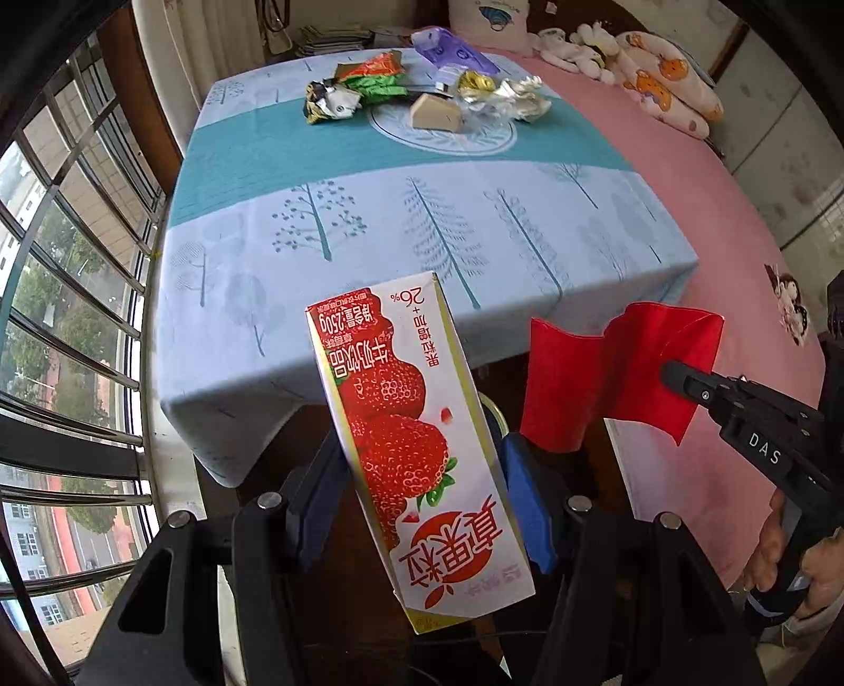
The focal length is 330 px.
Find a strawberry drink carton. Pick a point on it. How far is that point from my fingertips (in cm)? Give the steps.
Where the fingertips would meet: at (420, 441), depth ≈ 13.1 cm
Strawberry drink carton: at (394, 370), depth ≈ 10.9 cm
Forward = object depth − fingertip depth = 10.9 − 13.1 = -2.2 cm
Right of the fingertips ≈ -0.9 cm
Down from the fingertips ≈ -3.0 cm
Total distance = √(forward² + right² + down²) = √((-2.2)² + (-0.9)² + (-3.0)²) = 3.8 cm
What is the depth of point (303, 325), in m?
0.23
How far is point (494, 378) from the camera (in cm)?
93.7
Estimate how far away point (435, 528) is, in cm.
10.0
